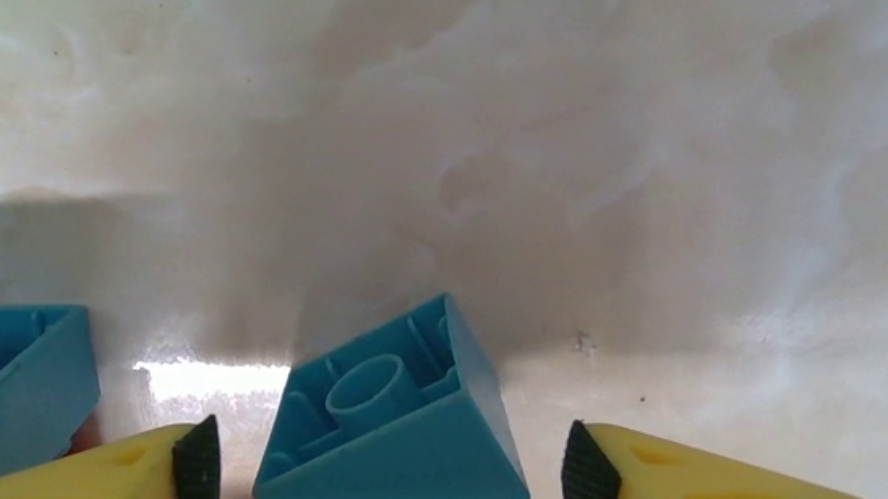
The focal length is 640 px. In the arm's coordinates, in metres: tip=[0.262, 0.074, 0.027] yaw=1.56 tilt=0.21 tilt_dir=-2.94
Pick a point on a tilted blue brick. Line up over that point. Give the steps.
Tilted blue brick: at (386, 435)
Where the gripper would land: (390, 455)
Error right in the picture ≈ 0.000 m
Error up in the picture ≈ 0.009 m
Picture right, in the arm's axes = (cos(yaw), sin(yaw)) = (cos(1.56), sin(1.56)) = (0.011, 1.000)
Picture up, in the arm's axes = (-sin(yaw), cos(yaw)) = (-1.000, 0.011)
Move = error right × picture right + error up × picture up = 0.000 × (0.011, 1.000) + 0.009 × (-1.000, 0.011) = (-0.009, 0.000) m
Target = tip + move = (0.262, 0.074) + (-0.009, 0.000) = (0.253, 0.074) m
Distance to move = √((-0.009)² + 0.000²) = 0.009 m
Lined up to begin with (within 0.02 m)? 0.009 < 0.02, so yes
